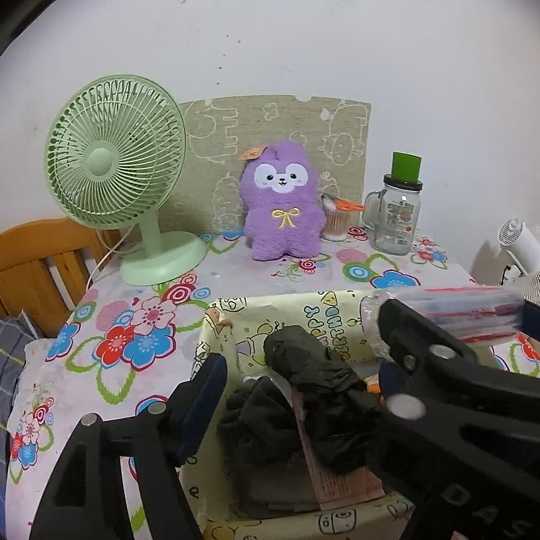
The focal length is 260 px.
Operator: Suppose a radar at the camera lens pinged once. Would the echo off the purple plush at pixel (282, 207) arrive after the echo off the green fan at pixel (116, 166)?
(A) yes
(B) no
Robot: A
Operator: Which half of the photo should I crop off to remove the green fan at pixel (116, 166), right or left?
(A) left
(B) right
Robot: A
